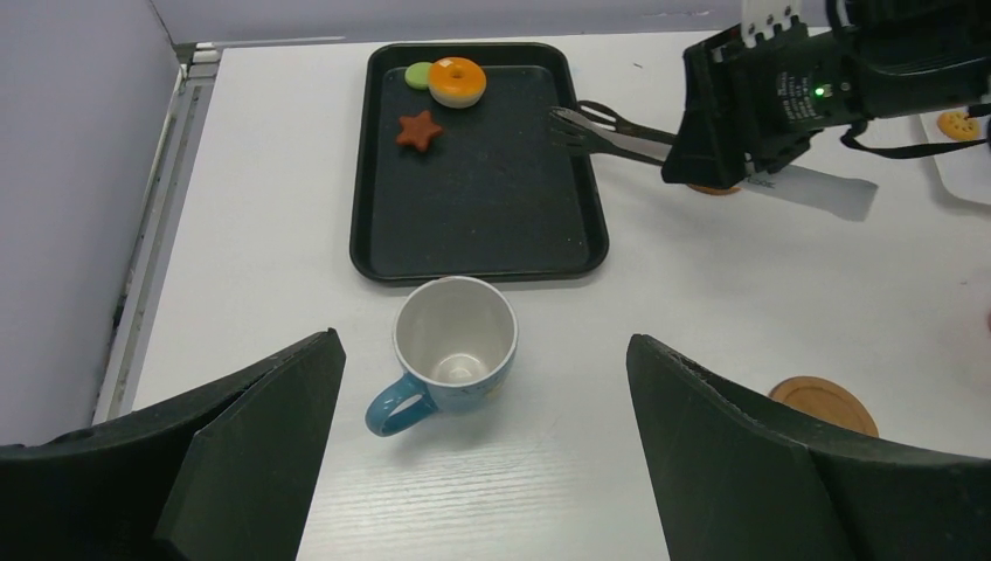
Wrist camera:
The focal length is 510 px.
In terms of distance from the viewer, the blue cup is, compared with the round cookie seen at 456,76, closer.
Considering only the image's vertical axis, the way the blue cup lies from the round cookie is down.
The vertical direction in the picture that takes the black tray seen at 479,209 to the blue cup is down.
